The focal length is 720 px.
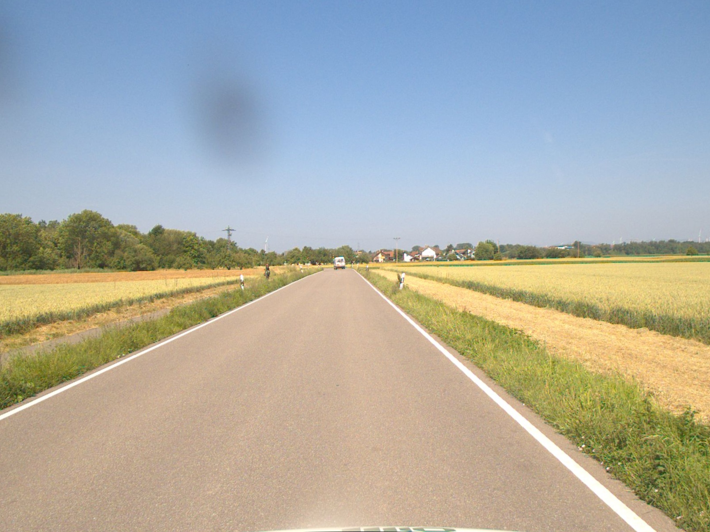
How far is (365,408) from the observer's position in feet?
24.9

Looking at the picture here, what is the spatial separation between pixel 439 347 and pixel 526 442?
6673mm

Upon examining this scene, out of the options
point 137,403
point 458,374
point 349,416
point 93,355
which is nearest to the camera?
point 349,416

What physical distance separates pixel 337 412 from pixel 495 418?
1.59m

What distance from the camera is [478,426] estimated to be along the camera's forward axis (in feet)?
22.3

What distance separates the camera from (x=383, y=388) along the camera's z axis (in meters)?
8.79

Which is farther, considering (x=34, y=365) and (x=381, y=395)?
(x=34, y=365)

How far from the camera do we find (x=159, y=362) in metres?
11.7

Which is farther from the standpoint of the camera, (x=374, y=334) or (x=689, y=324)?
(x=689, y=324)

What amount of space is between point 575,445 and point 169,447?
3.47 m

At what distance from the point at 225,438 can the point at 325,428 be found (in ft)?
3.03

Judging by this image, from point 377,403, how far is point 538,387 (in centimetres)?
183

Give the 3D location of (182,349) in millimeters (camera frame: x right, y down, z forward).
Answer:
(-3301, 1513, 13720)

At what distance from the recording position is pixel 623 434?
17.9 ft

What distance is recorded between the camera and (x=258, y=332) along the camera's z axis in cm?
1605

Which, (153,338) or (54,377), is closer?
(54,377)

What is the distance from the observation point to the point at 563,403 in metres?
7.12

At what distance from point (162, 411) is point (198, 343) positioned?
6979mm

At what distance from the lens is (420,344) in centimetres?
1348

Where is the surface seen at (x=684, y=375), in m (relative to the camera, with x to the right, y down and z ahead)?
(5.30, 1.69, 11.51)

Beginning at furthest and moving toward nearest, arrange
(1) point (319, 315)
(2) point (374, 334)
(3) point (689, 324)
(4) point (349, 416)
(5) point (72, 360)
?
(1) point (319, 315) > (3) point (689, 324) > (2) point (374, 334) > (5) point (72, 360) > (4) point (349, 416)

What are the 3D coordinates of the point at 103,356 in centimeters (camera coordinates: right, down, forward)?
(-424, 145, 1210)

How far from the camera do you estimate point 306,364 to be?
1095 centimetres
